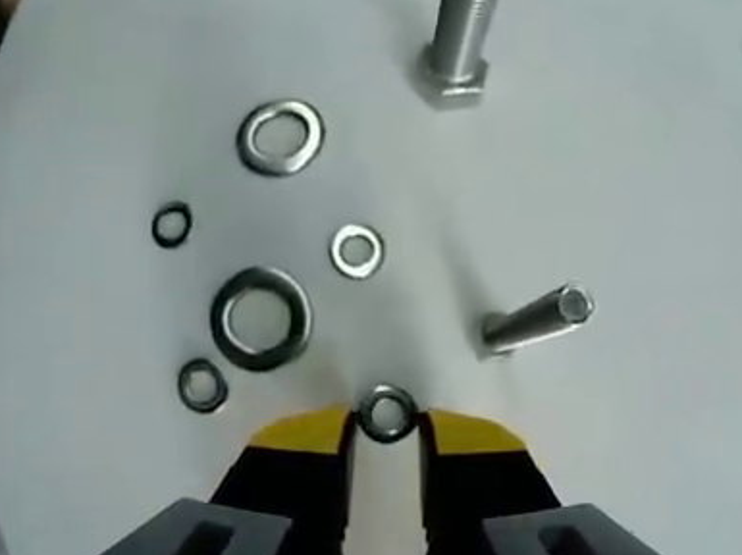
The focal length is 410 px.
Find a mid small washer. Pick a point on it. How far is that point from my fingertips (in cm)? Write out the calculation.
Where the fingertips would meet: pixel (381, 421), depth ≈ 12.5 cm
Mid small washer: pixel (357, 251), depth ≈ 14.0 cm
Ahead = object depth - fingertip depth = 14.0 - 12.5 = 1.5 cm
Right of the fingertips ≈ -0.8 cm
Down from the fingertips ≈ -5.6 cm
Straight-line distance = sqrt(ahead^2 + right^2 + down^2) = sqrt(1.5^2 + (-0.8)^2 + (-5.6)^2) = 5.9 cm
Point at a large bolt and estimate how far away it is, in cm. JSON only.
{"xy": [459, 24], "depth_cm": 12.8}
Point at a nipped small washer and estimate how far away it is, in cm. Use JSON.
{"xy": [390, 413], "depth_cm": 12.1}
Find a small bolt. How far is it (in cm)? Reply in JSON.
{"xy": [536, 318], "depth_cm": 8.7}
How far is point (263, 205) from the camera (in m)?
0.15
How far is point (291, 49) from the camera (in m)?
0.17
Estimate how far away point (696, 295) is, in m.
0.13
